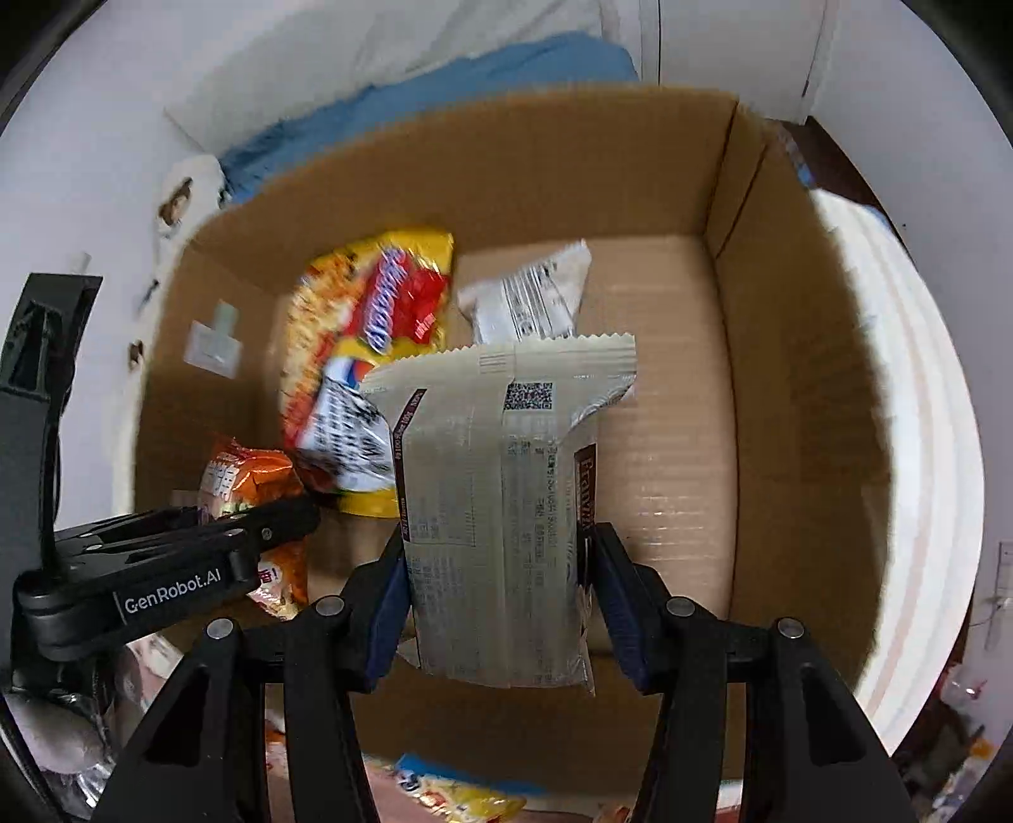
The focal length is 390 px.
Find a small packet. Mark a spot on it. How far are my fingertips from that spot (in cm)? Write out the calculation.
Where the fingertips would meet: at (511, 537), depth: about 12.9 cm
Small packet: at (536, 301), depth: about 16.5 cm
Ahead = object depth - fingertip depth = 16.5 - 12.9 = 3.6 cm
Right of the fingertips: about 1.1 cm
Down from the fingertips: about -9.2 cm
Distance = sqrt(ahead^2 + right^2 + down^2) = sqrt(3.6^2 + 1.1^2 + (-9.2)^2) = 9.9 cm
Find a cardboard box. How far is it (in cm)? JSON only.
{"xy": [744, 464], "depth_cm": 16.2}
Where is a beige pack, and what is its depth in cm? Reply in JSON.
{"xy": [494, 430], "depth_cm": 9.6}
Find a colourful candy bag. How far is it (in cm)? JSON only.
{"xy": [367, 304], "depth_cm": 18.3}
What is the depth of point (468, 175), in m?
0.154
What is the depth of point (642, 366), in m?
0.185
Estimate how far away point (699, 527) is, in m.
0.168
